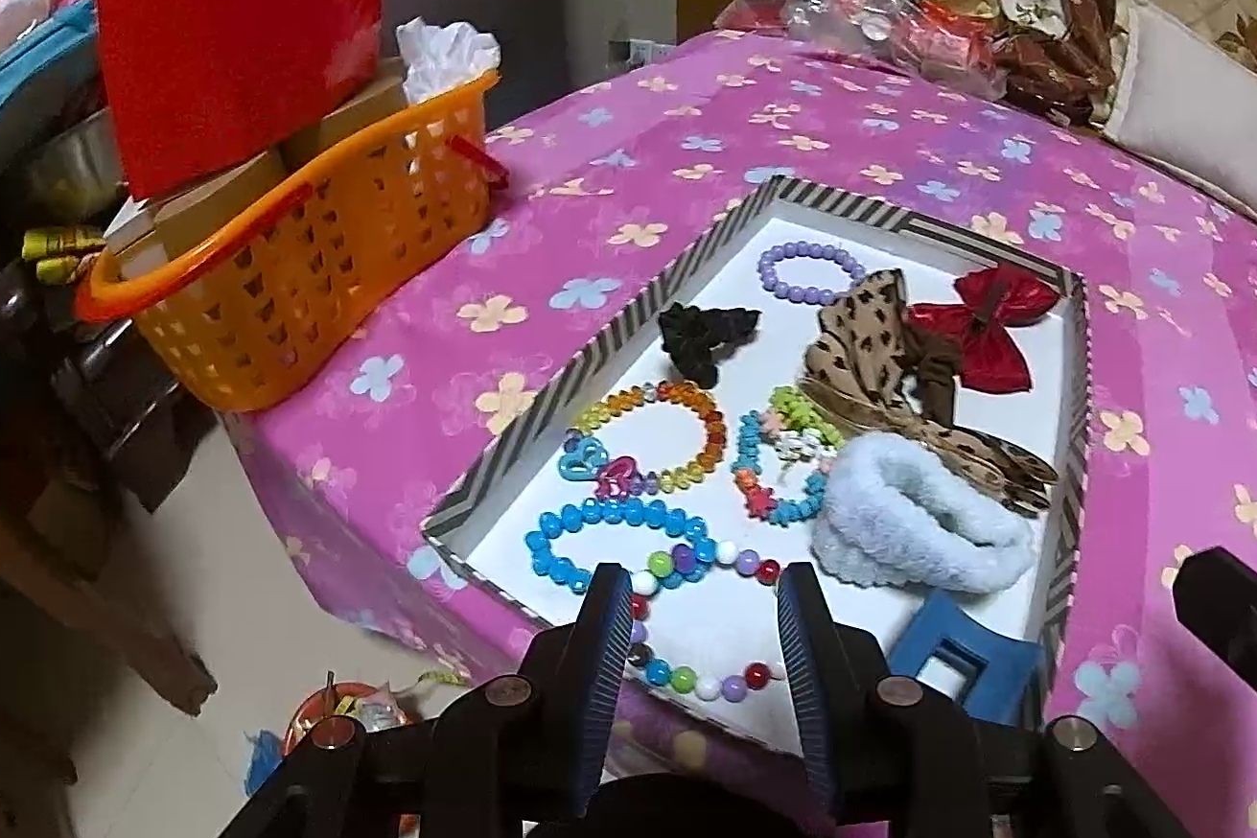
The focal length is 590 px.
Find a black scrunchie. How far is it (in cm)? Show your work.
Location: (693, 333)
Opposite edges: (704, 388), (709, 309)
Size in the image = √((709 − 704)² + (388 − 309)²) = 79 px
Real size ≈ 3.9 cm
Depth = focal length × real size ÷ size in the image = 590 × 3.9 ÷ 79 = 29.1 cm
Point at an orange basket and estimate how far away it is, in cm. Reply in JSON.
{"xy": [245, 314], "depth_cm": 24.0}
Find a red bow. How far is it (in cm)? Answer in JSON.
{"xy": [1002, 297], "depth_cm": 32.0}
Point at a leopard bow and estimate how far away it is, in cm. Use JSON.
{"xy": [858, 359], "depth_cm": 25.5}
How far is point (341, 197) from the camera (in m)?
0.28
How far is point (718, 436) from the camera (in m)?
0.27
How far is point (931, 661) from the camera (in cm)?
18.7
